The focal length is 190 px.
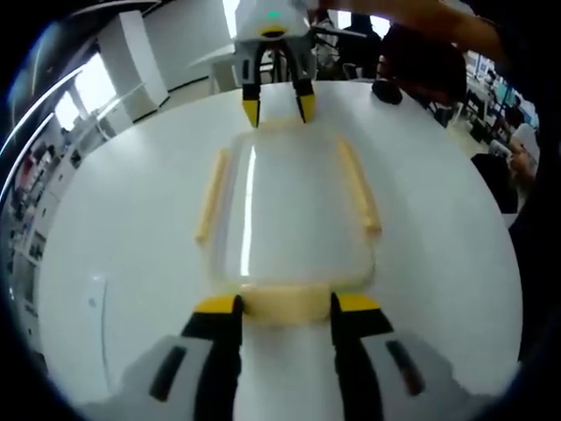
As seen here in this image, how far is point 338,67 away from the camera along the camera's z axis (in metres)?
1.216

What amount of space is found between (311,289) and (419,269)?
10.2 cm

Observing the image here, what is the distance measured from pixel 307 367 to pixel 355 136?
0.862 ft

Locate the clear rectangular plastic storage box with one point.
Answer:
(289,215)

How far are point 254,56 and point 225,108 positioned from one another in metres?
0.171

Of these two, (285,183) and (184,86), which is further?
(184,86)

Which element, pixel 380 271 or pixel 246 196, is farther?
pixel 246 196

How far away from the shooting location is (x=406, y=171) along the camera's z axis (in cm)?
18.5

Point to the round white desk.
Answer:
(114,246)

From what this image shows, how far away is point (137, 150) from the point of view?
29.1 cm

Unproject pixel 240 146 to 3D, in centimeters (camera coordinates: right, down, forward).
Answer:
(-5.8, -8.5, 23.3)

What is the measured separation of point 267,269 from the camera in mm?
141

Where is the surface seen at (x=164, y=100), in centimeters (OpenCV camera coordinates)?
(-255.5, -232.9, 281.3)

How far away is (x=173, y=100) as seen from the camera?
2.747 metres

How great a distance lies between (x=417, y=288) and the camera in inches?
4.52

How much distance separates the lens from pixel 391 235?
0.145 meters

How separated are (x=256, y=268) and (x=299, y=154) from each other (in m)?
0.138

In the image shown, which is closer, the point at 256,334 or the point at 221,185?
the point at 256,334

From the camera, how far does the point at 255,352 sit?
0.345 feet
